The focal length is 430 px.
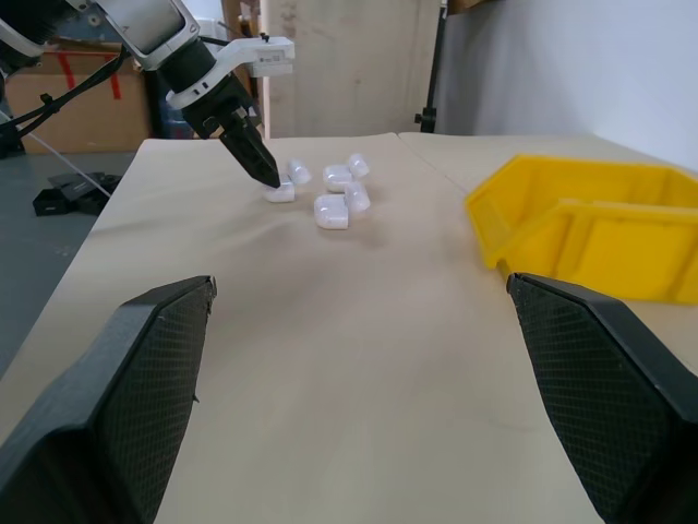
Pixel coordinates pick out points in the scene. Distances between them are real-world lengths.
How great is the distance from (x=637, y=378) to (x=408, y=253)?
317 mm

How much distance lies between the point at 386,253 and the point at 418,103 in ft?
2.703

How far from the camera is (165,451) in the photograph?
72 millimetres

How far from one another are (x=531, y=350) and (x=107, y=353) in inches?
3.24

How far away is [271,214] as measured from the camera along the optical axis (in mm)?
427

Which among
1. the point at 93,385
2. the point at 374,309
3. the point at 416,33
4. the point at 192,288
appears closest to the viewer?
the point at 93,385

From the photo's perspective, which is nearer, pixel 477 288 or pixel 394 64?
pixel 477 288

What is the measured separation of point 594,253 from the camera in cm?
31.4

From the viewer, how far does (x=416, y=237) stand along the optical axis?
40.7 centimetres

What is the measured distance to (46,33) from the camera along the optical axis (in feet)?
1.038

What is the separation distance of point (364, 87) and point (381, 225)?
2.312 feet

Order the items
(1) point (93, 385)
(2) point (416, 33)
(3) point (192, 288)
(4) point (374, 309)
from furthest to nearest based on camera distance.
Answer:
(2) point (416, 33) > (4) point (374, 309) > (3) point (192, 288) > (1) point (93, 385)

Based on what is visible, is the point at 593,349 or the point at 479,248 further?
the point at 479,248

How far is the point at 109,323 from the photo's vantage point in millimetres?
71

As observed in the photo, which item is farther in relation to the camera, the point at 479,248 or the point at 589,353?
the point at 479,248

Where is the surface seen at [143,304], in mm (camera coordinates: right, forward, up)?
(-35, 76, -8)

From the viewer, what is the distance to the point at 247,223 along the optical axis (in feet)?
1.341

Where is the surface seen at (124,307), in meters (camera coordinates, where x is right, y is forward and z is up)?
(-0.038, 0.075, -0.008)

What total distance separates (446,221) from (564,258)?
14.2 cm

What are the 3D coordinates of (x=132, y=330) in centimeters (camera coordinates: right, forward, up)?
(-3.4, 6.9, -1.1)

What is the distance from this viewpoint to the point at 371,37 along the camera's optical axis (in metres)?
0.963

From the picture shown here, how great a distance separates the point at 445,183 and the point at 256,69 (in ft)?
0.881

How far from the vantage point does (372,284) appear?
33.0 centimetres
